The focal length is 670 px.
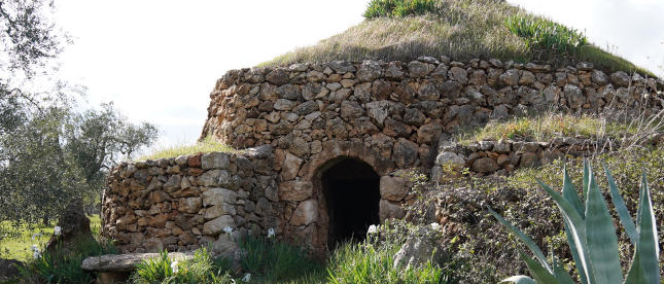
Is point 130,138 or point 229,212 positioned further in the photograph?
point 130,138

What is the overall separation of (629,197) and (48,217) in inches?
335

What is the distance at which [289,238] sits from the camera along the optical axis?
10225 millimetres

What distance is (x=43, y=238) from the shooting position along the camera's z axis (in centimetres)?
1075

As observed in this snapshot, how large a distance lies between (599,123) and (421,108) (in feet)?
8.59

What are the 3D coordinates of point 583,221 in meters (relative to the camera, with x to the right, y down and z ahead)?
(1.34, 0.42, 3.48)

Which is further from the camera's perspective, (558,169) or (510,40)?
(510,40)

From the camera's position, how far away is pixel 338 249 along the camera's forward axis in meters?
8.66

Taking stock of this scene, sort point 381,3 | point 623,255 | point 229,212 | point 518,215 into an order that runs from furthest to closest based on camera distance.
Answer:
point 381,3
point 229,212
point 518,215
point 623,255

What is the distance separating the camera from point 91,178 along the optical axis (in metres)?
20.7

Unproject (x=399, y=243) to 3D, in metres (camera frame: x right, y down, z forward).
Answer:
(0.73, 1.09, 7.16)

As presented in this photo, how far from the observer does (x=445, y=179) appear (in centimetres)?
798

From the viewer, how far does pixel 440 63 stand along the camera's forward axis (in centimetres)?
1029

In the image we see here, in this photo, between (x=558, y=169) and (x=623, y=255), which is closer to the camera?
(x=623, y=255)

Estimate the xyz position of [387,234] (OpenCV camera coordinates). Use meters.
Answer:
(0.62, 1.01, 7.34)

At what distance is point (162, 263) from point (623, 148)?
5.60m

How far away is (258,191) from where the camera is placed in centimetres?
1019

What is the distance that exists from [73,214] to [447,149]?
5.94 m

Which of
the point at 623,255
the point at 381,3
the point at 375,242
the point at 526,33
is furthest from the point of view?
the point at 381,3

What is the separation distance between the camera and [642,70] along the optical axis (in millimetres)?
11054

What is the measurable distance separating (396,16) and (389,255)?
663 centimetres

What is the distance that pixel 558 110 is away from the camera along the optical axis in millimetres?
10130

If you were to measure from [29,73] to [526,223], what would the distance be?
8153mm
